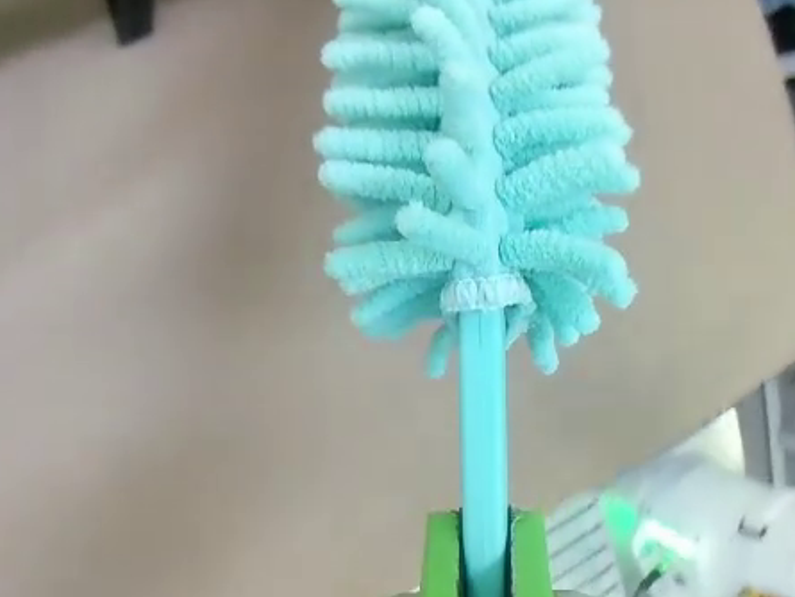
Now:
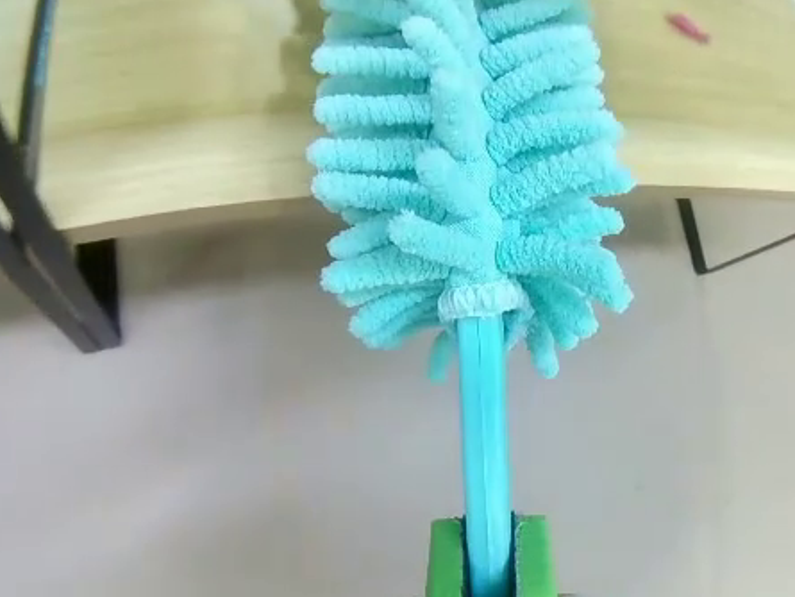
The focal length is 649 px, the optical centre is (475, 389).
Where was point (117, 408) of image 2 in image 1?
[144, 88]
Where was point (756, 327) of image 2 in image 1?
[662, 6]
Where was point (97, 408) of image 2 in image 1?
[127, 91]
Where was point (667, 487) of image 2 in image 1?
hidden
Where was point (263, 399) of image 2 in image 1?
[264, 63]
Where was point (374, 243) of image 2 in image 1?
moved
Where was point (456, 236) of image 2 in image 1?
moved
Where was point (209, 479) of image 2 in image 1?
[228, 130]
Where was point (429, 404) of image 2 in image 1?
hidden
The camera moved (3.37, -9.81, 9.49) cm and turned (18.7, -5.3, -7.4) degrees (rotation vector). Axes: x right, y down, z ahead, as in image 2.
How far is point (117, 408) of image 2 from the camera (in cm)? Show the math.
Match in image 1: (144, 88)
Lens distortion: too large to triangulate
Depth ~ 30.3 cm
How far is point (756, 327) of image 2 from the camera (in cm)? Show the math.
Match in image 1: (662, 6)
Lens distortion: too large to triangulate
Depth ~ 48.0 cm
